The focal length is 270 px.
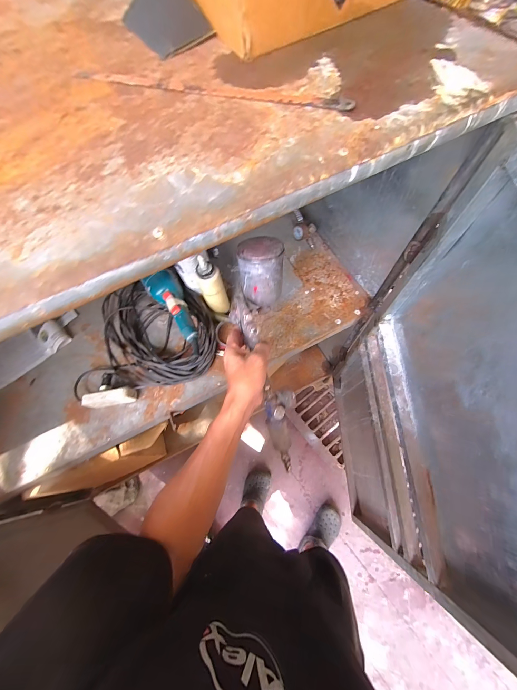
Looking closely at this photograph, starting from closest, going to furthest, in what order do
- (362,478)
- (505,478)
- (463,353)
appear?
(505,478) → (463,353) → (362,478)

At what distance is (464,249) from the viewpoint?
1.246ft

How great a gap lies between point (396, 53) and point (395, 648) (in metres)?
1.790

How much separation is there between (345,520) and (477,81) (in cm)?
144.5

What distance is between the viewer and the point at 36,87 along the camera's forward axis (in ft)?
0.958

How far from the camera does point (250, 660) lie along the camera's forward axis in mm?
220

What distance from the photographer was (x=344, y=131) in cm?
22.7

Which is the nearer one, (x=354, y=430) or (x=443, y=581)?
(x=443, y=581)

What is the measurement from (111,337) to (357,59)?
70.9 centimetres

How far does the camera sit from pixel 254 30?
26.7 centimetres

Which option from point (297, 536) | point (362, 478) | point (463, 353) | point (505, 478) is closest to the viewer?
point (505, 478)

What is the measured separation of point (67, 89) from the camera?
28.5 cm

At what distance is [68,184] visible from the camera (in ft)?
0.739

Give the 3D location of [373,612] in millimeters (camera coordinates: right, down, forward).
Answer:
(485, 1128, 1124)

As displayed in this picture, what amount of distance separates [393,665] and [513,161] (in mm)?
1700

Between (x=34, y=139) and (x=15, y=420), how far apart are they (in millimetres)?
680

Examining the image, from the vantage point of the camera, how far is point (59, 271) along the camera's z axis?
0.627 feet

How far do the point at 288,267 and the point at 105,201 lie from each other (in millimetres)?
574

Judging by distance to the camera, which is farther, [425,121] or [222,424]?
[222,424]

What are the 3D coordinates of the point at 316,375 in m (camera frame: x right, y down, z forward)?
(0.261, 0.136, 1.199)

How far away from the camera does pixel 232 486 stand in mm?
1349

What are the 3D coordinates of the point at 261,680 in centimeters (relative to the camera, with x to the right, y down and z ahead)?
(0.2, 25.9, 20.5)

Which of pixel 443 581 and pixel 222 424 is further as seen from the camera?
pixel 443 581
